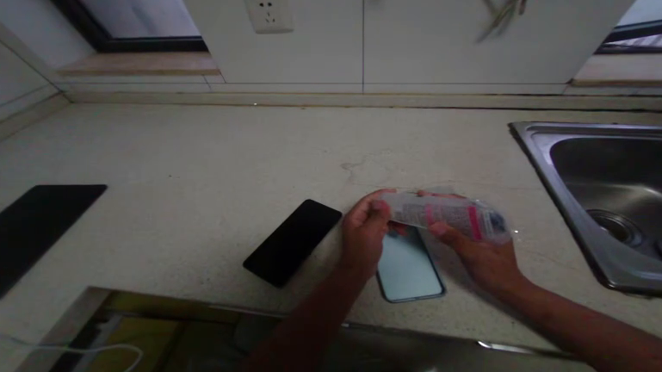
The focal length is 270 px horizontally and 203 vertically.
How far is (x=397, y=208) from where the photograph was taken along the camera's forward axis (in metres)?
0.332

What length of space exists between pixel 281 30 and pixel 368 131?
341 millimetres

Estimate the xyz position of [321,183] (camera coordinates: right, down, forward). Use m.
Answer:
(-0.018, -0.008, 0.500)

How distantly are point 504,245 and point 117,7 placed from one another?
123.3 centimetres

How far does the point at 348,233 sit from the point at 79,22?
1110mm

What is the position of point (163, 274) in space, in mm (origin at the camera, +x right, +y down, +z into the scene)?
(-239, 164, 420)

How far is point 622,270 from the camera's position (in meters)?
0.367

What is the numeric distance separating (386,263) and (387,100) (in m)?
0.492

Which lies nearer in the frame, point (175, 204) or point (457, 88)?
point (175, 204)

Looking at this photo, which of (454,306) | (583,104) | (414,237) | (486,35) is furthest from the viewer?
(583,104)

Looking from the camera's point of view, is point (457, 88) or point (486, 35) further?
point (457, 88)

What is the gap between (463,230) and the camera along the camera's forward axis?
11.61 inches

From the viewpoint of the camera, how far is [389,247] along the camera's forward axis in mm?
414

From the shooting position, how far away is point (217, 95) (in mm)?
700

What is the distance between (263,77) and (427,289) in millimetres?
656

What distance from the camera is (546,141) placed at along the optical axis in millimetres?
552

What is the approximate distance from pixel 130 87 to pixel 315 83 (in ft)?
1.796

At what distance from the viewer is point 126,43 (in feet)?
2.532

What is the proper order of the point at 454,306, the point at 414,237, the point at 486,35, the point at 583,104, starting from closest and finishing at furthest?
the point at 454,306 < the point at 414,237 < the point at 486,35 < the point at 583,104

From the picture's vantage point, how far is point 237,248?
434mm

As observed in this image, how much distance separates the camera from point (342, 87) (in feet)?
2.045

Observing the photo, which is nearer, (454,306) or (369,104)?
(454,306)

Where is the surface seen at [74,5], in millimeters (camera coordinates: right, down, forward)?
(-742, -687, 677)
